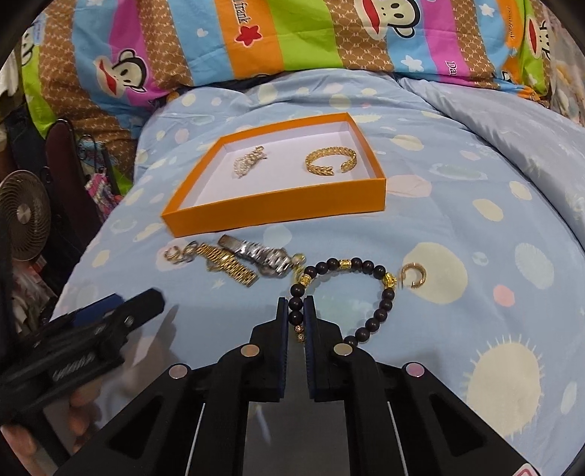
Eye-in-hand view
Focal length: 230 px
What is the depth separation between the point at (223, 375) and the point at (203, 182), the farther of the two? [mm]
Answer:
approx. 227 millimeters
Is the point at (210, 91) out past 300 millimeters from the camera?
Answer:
yes
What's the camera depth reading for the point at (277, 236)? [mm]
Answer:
approx. 189 millimeters
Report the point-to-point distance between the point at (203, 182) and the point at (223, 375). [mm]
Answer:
approx. 271 millimeters
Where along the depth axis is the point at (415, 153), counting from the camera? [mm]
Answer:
approx. 249 millimeters
